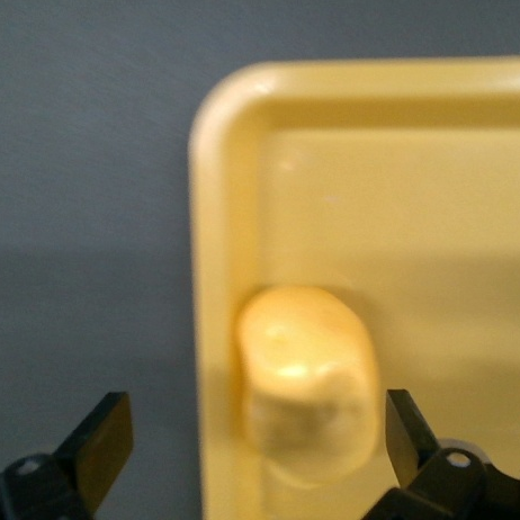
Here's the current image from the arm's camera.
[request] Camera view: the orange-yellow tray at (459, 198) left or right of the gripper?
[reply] Right.
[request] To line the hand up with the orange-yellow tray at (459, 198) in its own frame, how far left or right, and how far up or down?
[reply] 3.7 in right, 3.3 in up.
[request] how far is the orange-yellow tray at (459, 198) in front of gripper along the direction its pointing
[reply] 2.1 in.
